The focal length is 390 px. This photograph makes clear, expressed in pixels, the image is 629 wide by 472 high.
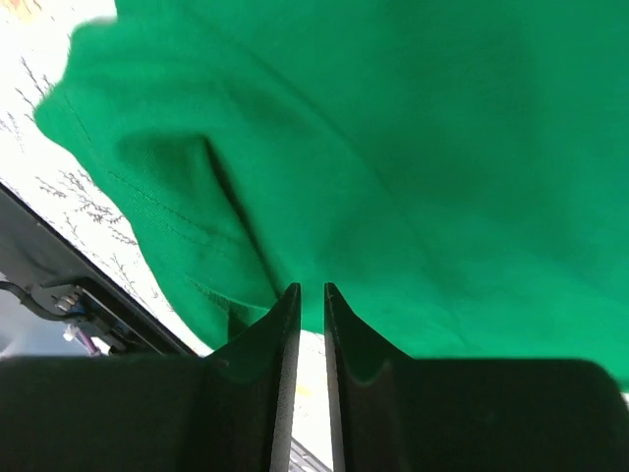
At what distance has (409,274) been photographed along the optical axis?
14.8 cm

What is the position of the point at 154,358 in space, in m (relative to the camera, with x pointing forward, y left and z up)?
(0.034, 0.014, -0.011)

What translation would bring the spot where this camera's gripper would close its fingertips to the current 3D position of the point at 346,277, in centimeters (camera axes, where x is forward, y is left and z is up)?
(1.2, -1.5, 0.4)

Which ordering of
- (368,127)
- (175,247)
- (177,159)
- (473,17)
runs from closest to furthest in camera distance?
(473,17) < (368,127) < (177,159) < (175,247)

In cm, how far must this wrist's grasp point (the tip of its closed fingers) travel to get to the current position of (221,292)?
4.4

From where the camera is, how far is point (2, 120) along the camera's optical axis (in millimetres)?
166

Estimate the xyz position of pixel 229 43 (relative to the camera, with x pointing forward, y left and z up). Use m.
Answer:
(0.107, 0.024, 0.055)

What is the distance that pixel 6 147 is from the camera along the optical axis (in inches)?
7.09

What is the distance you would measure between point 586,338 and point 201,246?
151 mm

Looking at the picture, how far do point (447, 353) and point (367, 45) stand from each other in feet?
0.450

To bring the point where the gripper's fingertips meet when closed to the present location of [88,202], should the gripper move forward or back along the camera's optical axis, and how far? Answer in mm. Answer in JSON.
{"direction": "forward", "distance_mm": 41}

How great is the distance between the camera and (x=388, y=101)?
104 mm

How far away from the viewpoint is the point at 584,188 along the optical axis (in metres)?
0.101

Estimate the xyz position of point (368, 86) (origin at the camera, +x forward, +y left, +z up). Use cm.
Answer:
(10.3, -1.4, 4.1)

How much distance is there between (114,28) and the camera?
0.111 meters

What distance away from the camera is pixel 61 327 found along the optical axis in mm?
368

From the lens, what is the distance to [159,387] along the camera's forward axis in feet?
0.106

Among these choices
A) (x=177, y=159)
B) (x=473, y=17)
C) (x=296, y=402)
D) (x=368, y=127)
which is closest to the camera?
(x=473, y=17)

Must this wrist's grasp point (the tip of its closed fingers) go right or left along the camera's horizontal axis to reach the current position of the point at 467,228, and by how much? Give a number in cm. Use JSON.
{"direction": "right", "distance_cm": 5.0}

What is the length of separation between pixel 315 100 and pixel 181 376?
9.5cm

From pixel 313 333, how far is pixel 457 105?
0.144 metres

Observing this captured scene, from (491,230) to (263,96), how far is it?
8.2cm

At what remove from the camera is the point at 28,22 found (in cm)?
12.4

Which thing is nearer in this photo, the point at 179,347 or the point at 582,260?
the point at 582,260

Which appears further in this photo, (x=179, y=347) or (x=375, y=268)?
(x=179, y=347)

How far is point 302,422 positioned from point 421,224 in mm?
257
